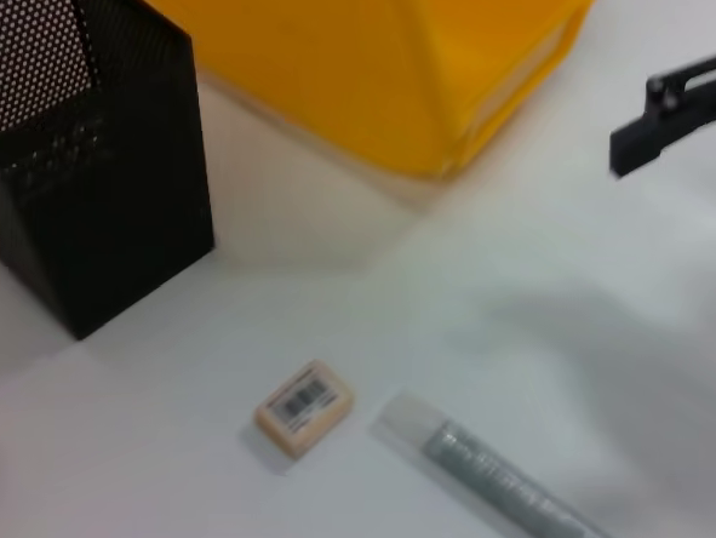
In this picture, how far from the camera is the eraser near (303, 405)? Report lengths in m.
Approx. 0.273 m
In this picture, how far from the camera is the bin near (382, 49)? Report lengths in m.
Approx. 0.299 m
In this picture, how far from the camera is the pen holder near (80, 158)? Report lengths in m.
Approx. 0.231 m
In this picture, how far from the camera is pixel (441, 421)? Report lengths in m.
Approx. 0.284 m
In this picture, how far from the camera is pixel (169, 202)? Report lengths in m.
Approx. 0.280 m
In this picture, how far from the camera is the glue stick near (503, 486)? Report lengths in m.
Approx. 0.264 m
